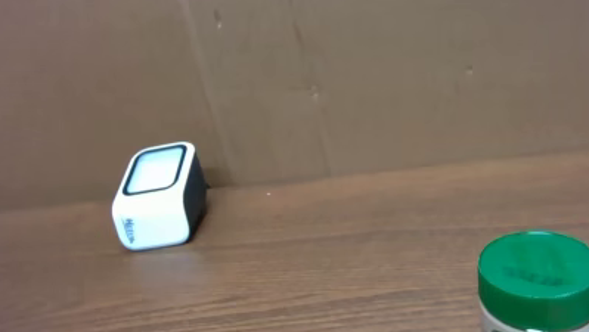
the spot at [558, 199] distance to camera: 0.47 m
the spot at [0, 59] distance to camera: 0.75 m
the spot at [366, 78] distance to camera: 0.60 m
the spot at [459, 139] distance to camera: 0.60 m
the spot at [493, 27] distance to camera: 0.53 m
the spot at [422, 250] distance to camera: 0.44 m
